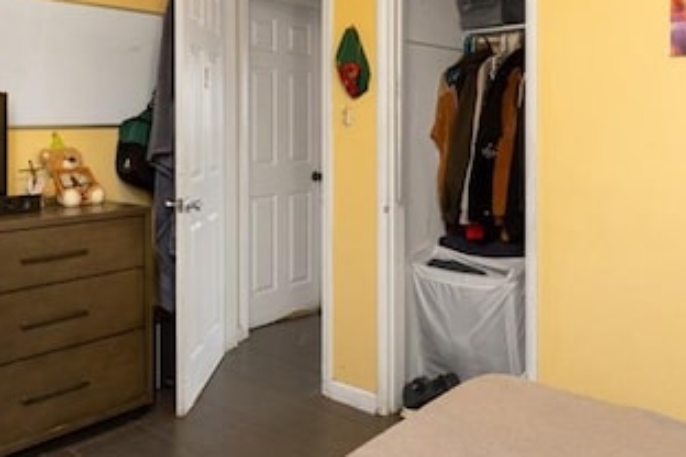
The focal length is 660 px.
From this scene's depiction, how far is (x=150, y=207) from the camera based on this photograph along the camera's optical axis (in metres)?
2.99

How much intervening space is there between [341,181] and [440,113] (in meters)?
0.62

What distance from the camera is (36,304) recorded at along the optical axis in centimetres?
239

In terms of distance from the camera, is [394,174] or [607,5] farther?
[394,174]

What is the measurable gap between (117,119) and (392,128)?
4.43 ft

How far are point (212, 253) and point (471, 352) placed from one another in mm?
1308

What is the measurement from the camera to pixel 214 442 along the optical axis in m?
2.63

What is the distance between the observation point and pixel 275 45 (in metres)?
3.94

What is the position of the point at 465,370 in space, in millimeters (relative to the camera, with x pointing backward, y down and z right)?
(-2989, 614, 529)

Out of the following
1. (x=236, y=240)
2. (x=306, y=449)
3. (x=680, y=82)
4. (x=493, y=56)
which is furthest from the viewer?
(x=236, y=240)

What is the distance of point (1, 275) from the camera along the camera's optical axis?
2272mm

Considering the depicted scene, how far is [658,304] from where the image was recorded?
2.17m

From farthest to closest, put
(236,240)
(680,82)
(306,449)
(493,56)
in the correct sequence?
1. (236,240)
2. (493,56)
3. (306,449)
4. (680,82)

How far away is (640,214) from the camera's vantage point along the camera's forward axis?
2174 mm

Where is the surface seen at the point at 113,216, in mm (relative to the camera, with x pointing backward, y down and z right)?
(-2584, -53, -922)

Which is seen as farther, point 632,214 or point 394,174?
point 394,174

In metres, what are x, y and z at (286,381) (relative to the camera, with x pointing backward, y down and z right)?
(-3.27, 0.74, -0.28)

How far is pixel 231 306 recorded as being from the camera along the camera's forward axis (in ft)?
12.5

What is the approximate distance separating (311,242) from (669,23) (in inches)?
109

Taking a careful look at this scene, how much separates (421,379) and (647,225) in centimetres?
126

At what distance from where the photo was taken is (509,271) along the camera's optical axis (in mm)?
2853

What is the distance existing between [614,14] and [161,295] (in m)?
2.18

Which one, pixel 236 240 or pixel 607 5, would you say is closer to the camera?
pixel 607 5
